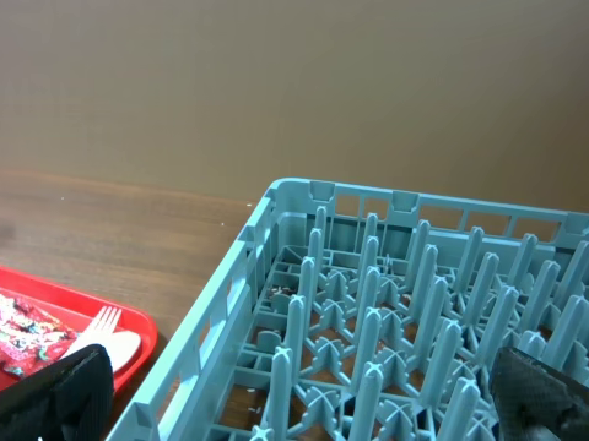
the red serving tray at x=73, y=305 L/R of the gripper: Left.
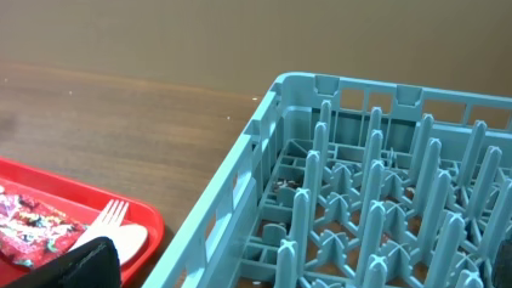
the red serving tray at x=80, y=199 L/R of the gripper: Left.
